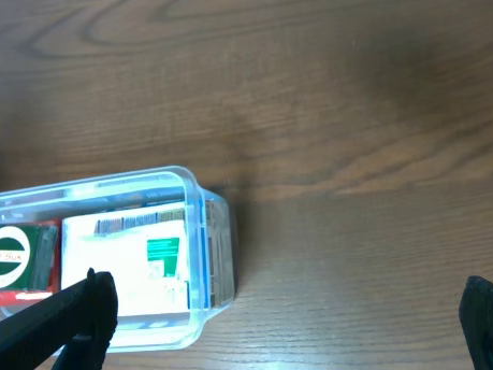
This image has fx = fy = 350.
Which way is the container at pixel (139, 188) from the gripper, left or right? Tell me briefly.
=> Left, as far as I can tell.
how far do I still have to push forward to be even with the container at pixel (139, 188)
Measure in millimeters. Tell me briefly.
=> Looks like 195 millimetres.
